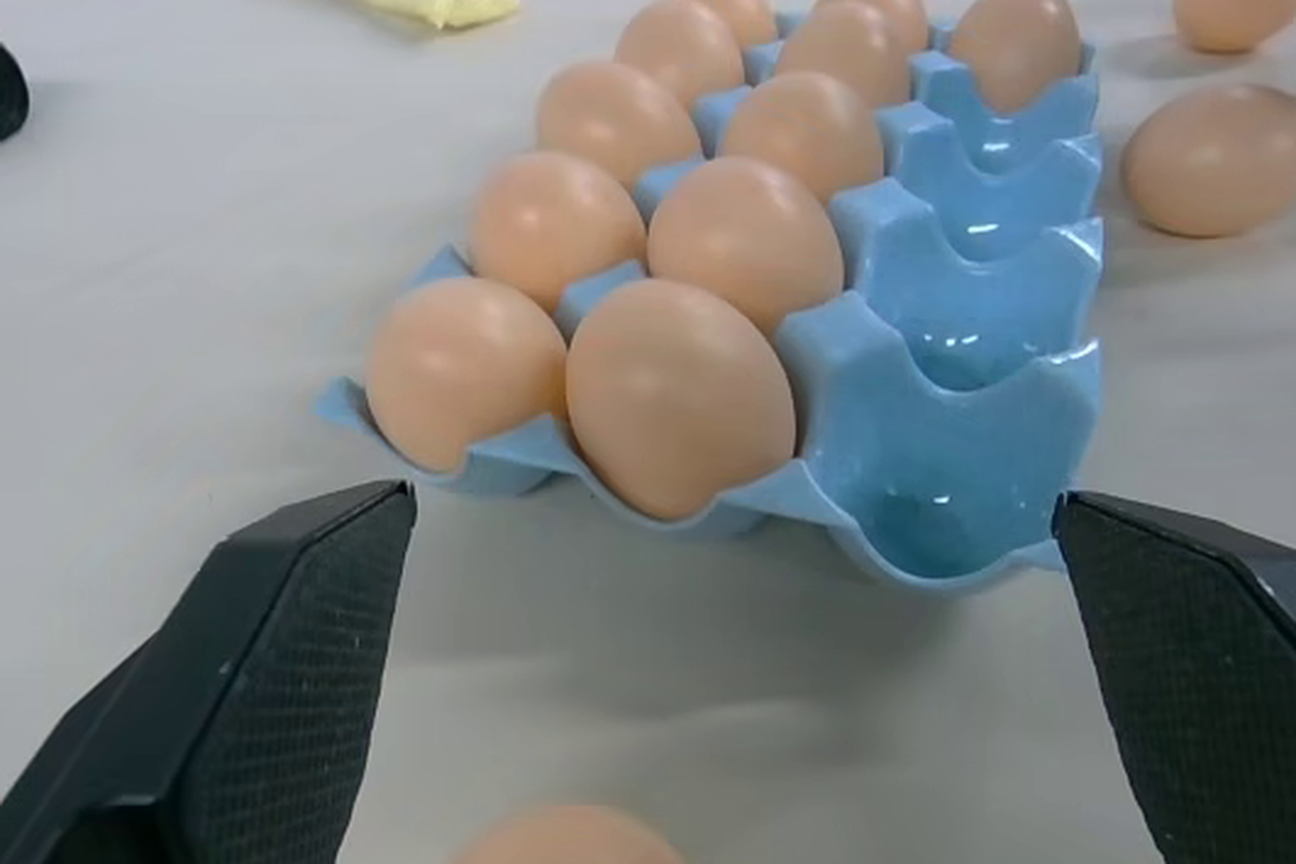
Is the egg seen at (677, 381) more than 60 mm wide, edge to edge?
no
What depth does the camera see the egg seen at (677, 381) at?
roughly 167 mm
